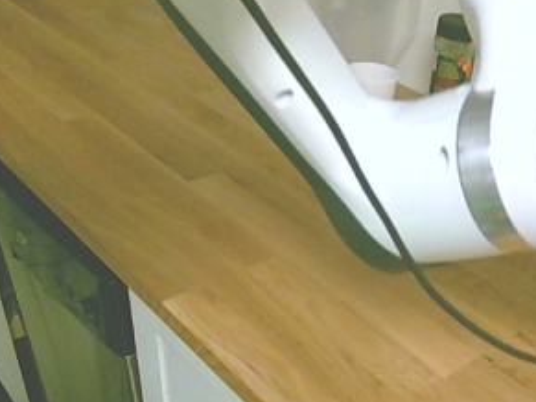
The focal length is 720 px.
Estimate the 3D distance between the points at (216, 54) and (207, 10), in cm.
3.6
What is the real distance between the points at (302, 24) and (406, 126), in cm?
7.7
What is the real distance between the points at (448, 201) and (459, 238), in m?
0.02
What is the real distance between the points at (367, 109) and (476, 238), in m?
0.10
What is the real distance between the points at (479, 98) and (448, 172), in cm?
4.0
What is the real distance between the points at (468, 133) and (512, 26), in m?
0.06
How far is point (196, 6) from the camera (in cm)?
30.5
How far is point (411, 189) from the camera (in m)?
0.39
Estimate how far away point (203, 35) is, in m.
0.33
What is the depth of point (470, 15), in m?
0.39
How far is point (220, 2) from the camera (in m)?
0.30
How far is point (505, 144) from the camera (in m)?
0.34
